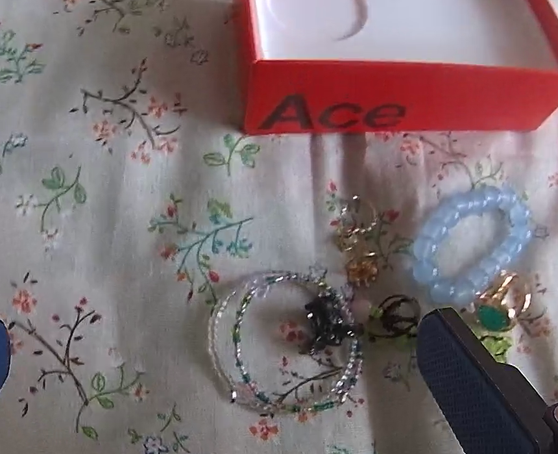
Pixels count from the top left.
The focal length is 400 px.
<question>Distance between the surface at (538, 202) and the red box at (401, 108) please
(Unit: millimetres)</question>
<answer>104 mm</answer>
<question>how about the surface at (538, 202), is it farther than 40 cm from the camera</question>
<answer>No</answer>
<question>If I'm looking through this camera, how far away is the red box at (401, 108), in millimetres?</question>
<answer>224 mm</answer>
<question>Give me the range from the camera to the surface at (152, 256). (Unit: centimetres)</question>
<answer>21 cm</answer>
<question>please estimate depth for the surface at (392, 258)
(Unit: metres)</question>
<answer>0.22 m</answer>
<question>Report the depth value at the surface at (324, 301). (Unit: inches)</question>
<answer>8 in</answer>
